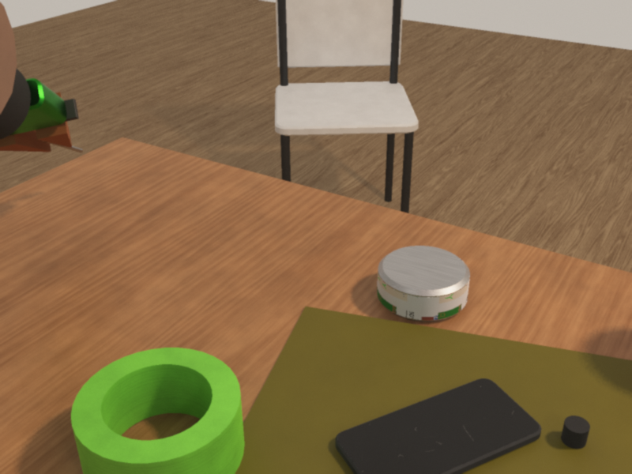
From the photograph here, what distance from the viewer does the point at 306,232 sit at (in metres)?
0.811

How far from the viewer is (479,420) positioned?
1.785 ft

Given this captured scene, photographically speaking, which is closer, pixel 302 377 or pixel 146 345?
pixel 302 377

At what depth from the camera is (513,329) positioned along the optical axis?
0.657 m

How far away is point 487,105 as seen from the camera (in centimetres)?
368.2

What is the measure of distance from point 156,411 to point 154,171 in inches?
17.95

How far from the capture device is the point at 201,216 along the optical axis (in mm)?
845

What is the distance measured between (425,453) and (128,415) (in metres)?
0.219

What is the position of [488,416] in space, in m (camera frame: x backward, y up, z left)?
(-0.548, -0.134, -0.129)

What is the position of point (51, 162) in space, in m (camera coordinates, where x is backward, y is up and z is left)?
(-3.120, 0.317, 1.122)

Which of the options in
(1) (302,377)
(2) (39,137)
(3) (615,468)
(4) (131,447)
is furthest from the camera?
(2) (39,137)

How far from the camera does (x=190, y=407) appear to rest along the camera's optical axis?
559 millimetres

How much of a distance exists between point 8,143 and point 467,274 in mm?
461

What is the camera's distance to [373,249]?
0.779 m

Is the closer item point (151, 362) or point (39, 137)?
point (151, 362)

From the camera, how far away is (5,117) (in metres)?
0.622

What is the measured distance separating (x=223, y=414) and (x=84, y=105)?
351.0 centimetres
